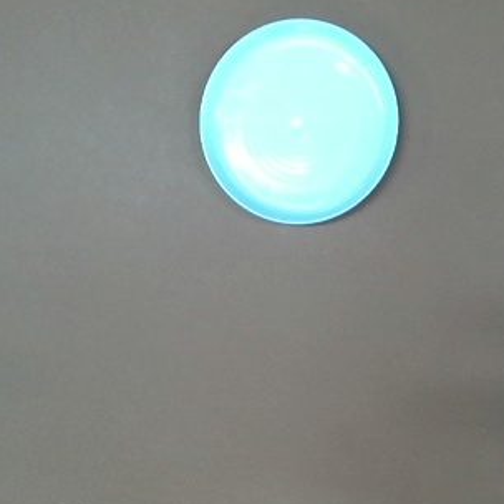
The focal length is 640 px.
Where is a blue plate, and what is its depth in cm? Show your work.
Pixel: (300, 101)
Edges: (227, 192), (370, 49)
Size in the image = √((370 − 227)² + (192 − 49)²) = 202 px
Real size ≈ 18.6 cm
Distance from the camera = focal length × real size / size in the image = 640 × 18.6 / 202 = 58.9 cm
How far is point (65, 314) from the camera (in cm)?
65.9
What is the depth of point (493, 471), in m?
0.642
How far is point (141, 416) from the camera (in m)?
0.666
